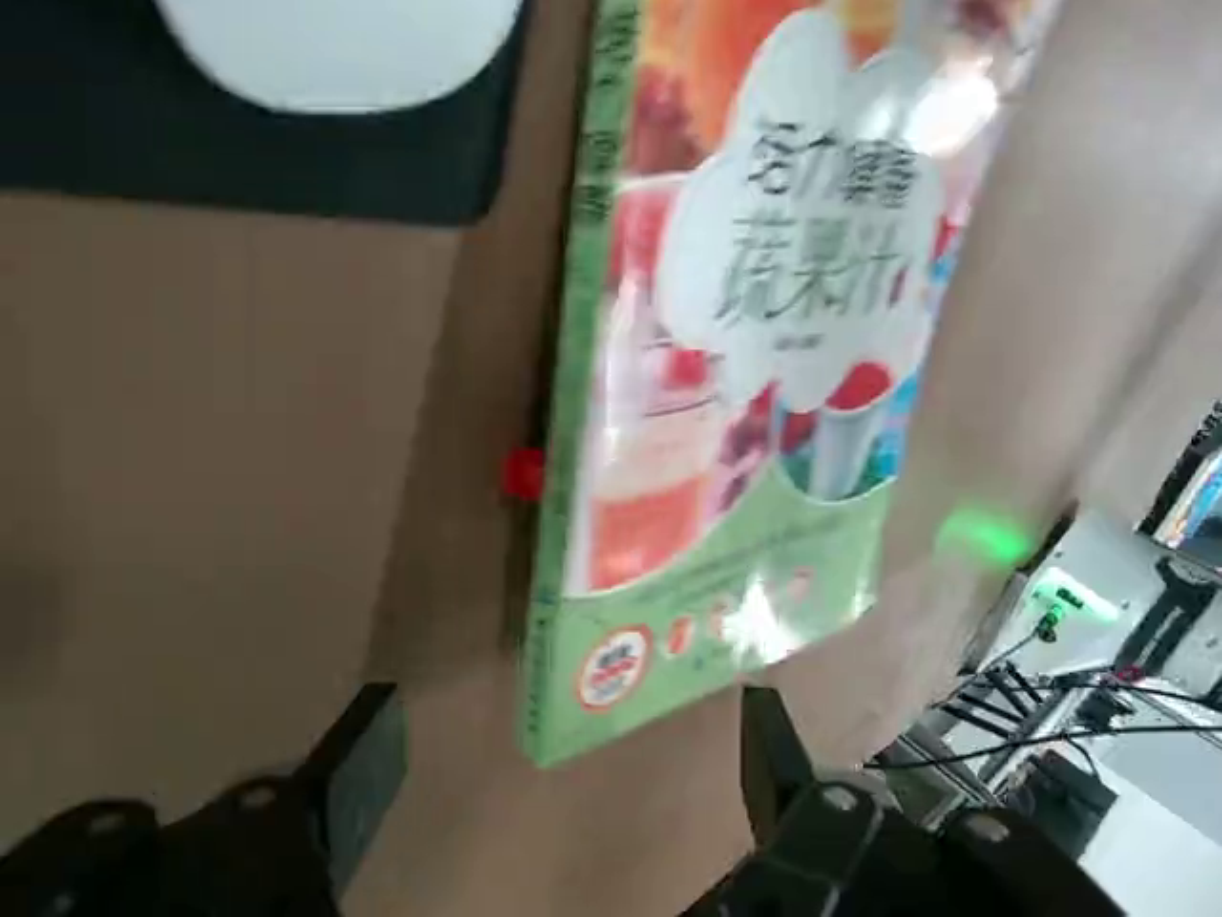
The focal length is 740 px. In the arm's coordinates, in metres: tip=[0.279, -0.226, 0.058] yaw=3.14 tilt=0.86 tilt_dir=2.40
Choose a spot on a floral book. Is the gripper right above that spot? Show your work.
Floral book: at (783, 153)
Going straight down, the gripper lands at: (421, 542)
Gap right in the image ≈ 0.110 m
Gap up in the image ≈ 0.083 m
Image right, in the arm's axes = (cos(yaw), sin(yaw)) = (cos(3.14), sin(3.14)) = (-1.000, 0.002)
Image up, in the arm's axes = (-sin(yaw), cos(yaw)) = (-0.002, -1.000)
Move = gap right · image right + gap up · image up = 0.110 · (-1.000, 0.002) + 0.083 · (-0.002, -1.000) = (-0.110, -0.083) m
Goal = tip + move = (0.279, -0.226) + (-0.110, -0.083) = (0.169, -0.309) m
Distance to move = √((-0.110)² + (-0.083)²) = 0.138 m
Lined up (within 0.02 m)? 0.138 ≥ 0.02, so no
